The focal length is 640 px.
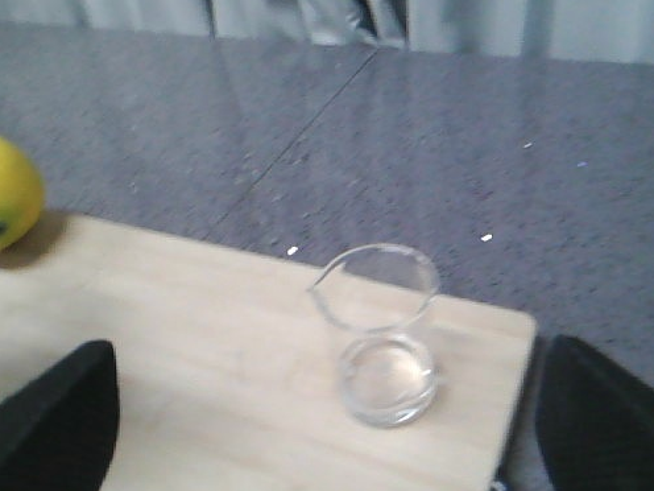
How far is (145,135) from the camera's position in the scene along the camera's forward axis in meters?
0.56

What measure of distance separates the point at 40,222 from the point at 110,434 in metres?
0.36

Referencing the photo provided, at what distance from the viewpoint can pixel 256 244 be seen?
0.41 metres

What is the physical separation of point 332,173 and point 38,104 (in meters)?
0.34

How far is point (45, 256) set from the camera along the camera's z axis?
403mm

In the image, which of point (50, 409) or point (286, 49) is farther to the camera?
point (286, 49)

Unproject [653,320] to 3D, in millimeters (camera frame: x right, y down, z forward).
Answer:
(162, 37, 322)

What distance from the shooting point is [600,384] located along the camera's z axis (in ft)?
0.32

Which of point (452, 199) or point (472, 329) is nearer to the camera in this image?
point (472, 329)

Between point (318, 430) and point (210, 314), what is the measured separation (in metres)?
0.10

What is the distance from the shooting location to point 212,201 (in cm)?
46.2

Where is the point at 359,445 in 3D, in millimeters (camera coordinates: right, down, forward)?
(13, 81, 270)

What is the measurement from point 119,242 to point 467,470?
25.3 centimetres

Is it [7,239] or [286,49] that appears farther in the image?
[286,49]

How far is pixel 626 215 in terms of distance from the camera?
15.18 inches

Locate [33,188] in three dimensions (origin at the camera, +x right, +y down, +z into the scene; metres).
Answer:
(-0.179, -0.035, 0.399)

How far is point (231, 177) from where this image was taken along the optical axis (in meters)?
0.48

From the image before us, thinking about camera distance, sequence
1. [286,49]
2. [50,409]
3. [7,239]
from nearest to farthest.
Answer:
[50,409]
[7,239]
[286,49]

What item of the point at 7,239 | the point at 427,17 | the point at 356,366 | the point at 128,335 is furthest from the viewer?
the point at 427,17

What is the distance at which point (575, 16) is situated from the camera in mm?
557

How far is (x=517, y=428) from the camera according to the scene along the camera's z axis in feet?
0.94

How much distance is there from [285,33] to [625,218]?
41.8 cm

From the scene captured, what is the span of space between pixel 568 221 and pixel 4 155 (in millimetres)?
342
